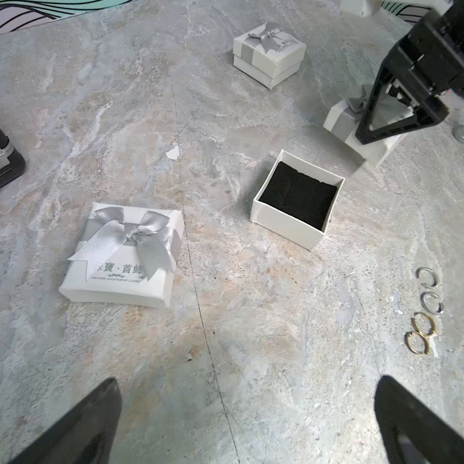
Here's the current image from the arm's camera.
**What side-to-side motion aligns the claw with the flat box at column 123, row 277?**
Left 3.6 inches

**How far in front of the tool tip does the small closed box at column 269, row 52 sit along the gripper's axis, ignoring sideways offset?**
Around 13.8 inches

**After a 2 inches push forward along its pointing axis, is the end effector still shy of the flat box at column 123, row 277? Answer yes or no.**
Yes

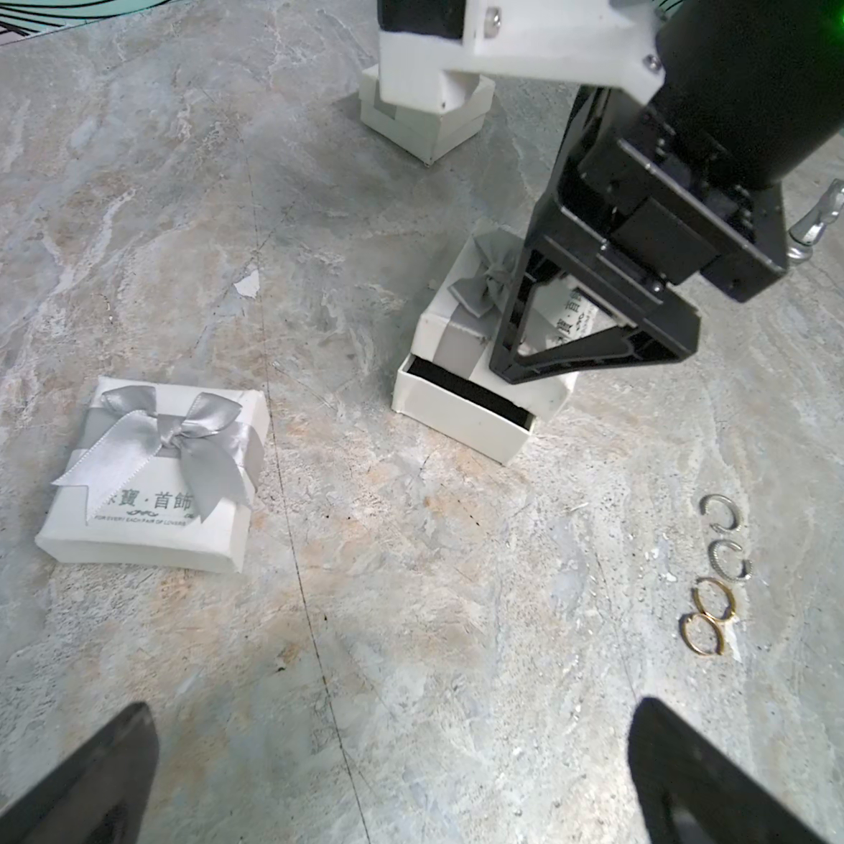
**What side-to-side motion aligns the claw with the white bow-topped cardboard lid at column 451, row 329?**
Right 1.1 inches

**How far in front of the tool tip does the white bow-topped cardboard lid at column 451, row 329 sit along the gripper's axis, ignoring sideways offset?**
Around 6.4 inches

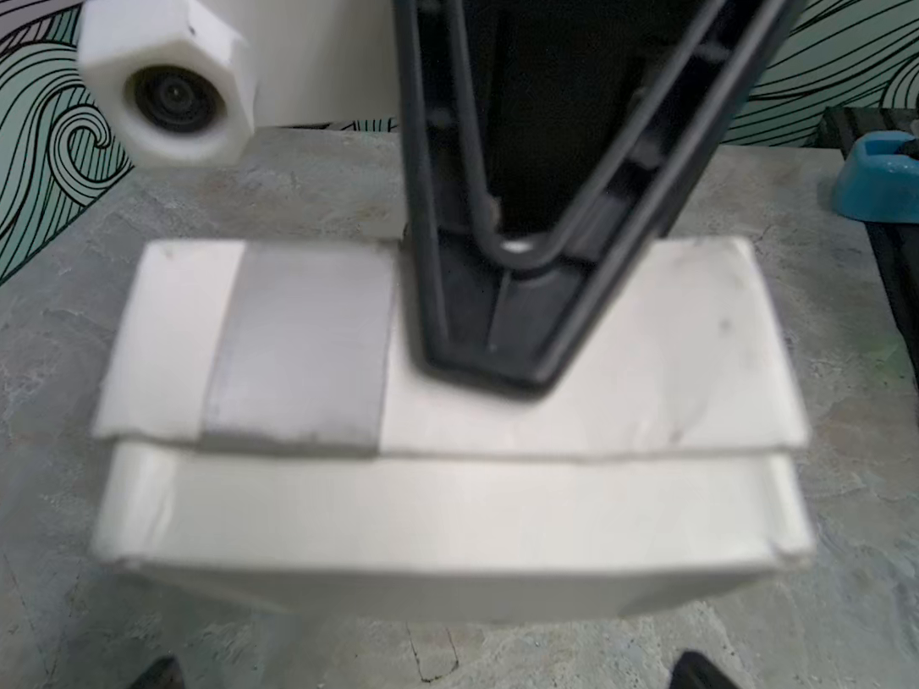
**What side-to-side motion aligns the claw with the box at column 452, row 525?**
Right 0.1 inches

